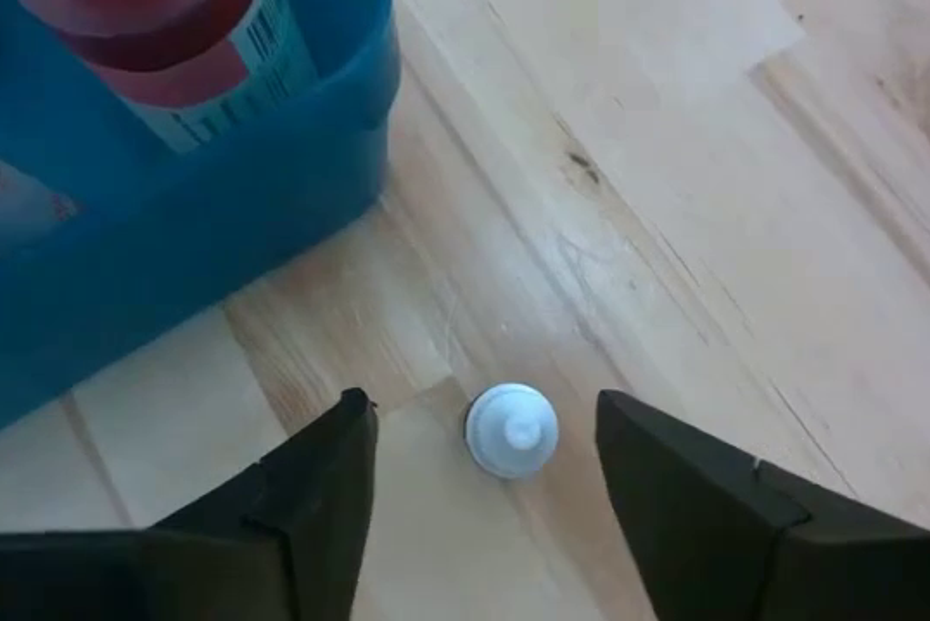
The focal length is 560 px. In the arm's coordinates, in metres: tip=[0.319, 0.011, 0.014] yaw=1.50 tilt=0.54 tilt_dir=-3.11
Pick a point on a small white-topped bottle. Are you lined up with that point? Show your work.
Small white-topped bottle: pixel (510, 431)
Spot straight below the gripper: (488, 411)
Gap right in the picture ≈ 0.003 m
Gap up in the picture ≈ -0.004 m
Picture right, in the arm's axes = (cos(yaw), sin(yaw)) = (cos(1.50), sin(1.50)) = (0.071, 0.997)
Picture up, in the arm's axes = (-sin(yaw), cos(yaw)) = (-0.997, 0.071)
Move = gap right · picture right + gap up · picture up = 0.003 · (0.071, 0.997) + (-0.004) · (-0.997, 0.071) = (0.004, 0.003) m
New position = tip + move = (0.319, 0.011) + (0.004, 0.003) = (0.323, 0.014) m
Length of the move = √(0.004² + 0.003²) = 0.005 m
Lined up (within 0.02 m)? 0.005 < 0.02, so yes
